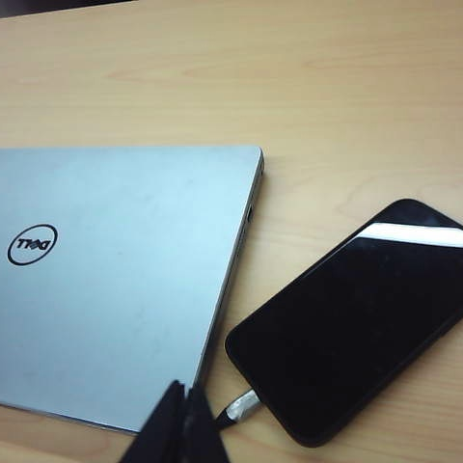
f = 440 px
true length of the black phone ... 164 mm
width of the black phone in scene ... 81 mm
the black phone located at (x=369, y=318)–the table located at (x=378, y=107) distance ... 217 mm
